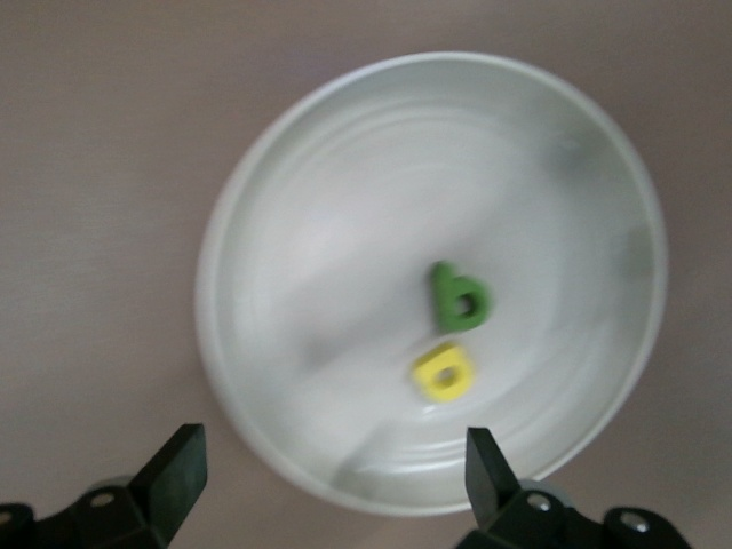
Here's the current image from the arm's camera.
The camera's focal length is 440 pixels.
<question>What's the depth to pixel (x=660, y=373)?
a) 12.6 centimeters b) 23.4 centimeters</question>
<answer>b</answer>
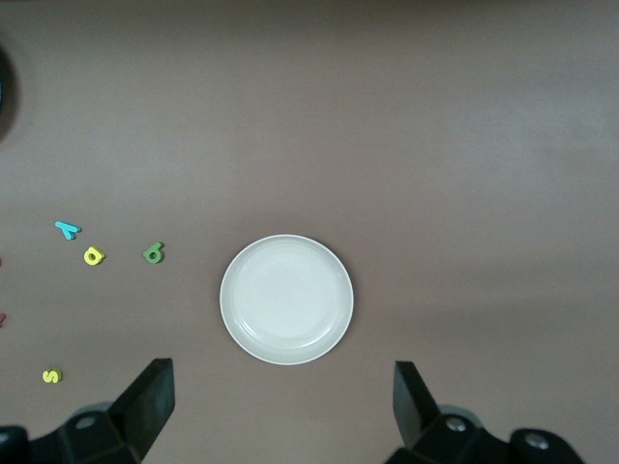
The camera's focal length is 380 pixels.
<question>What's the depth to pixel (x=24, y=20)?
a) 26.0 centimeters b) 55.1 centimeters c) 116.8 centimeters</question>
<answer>b</answer>
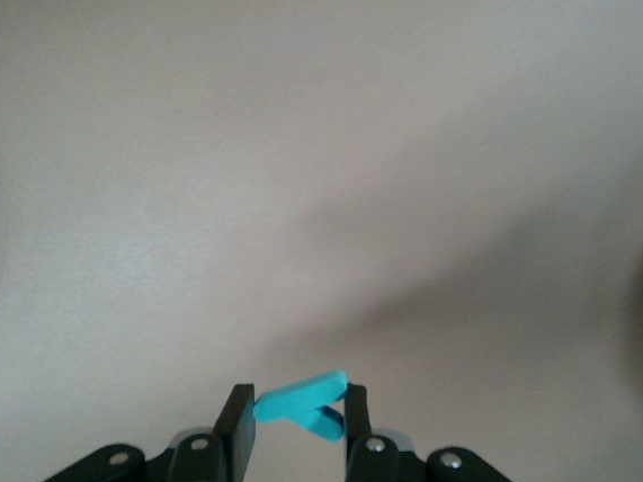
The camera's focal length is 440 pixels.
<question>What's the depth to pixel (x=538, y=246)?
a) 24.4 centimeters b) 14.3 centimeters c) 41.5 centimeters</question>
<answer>a</answer>
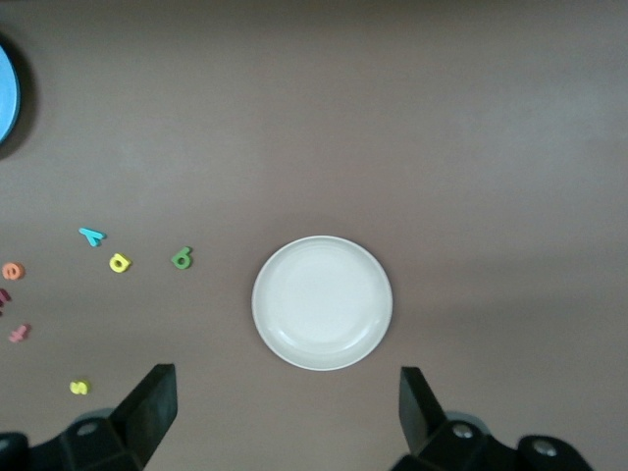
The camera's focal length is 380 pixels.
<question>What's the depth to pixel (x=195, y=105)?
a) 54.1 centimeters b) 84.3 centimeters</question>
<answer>a</answer>
